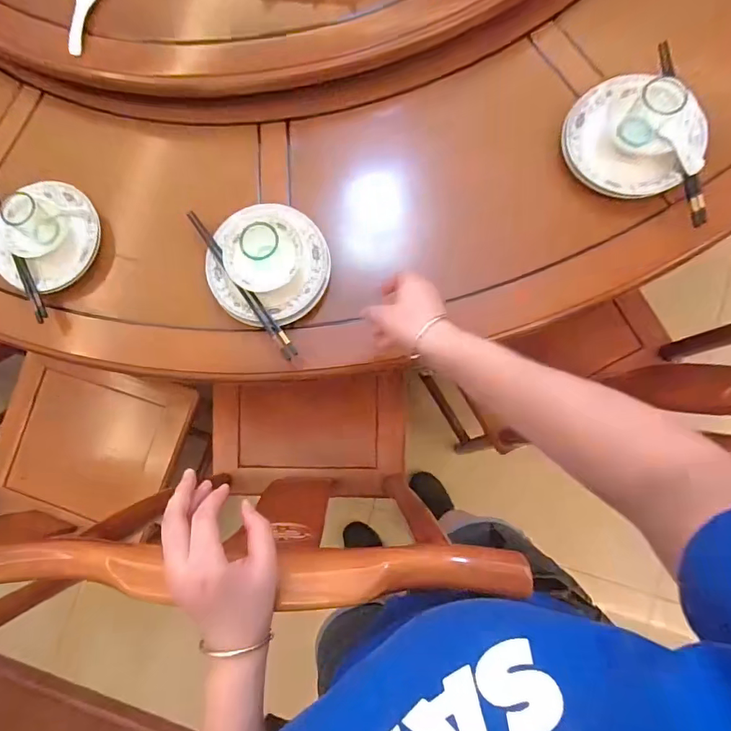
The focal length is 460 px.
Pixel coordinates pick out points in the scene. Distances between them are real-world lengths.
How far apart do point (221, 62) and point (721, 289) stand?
133.0 cm

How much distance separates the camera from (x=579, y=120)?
2.295 feet

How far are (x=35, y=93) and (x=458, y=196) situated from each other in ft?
2.440

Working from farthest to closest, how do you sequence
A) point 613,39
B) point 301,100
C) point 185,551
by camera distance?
point 613,39 → point 301,100 → point 185,551

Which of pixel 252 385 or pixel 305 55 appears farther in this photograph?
pixel 252 385

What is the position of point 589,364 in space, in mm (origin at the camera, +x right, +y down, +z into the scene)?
(443, 9, 1014)

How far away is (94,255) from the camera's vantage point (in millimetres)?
648

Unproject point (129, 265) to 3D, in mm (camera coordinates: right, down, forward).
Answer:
(-478, -196, 887)

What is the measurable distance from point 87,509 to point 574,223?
1.195 m

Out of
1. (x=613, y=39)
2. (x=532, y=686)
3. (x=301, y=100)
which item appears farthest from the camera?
(x=613, y=39)

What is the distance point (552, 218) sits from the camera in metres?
0.880

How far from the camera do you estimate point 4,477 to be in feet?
2.839

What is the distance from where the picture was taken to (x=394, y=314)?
496mm

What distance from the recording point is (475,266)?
100.7cm

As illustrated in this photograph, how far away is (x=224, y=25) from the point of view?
73.8cm

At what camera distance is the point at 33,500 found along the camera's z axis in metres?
0.906

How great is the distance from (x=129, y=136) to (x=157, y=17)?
0.203 meters

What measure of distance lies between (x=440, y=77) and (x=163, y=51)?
0.445 meters

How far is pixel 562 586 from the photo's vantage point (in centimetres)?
49.4

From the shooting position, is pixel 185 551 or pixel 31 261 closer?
pixel 185 551

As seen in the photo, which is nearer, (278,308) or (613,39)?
(278,308)

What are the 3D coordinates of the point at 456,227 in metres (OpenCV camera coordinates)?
(0.168, -0.264, 0.989)

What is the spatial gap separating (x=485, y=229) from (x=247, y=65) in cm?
51.1
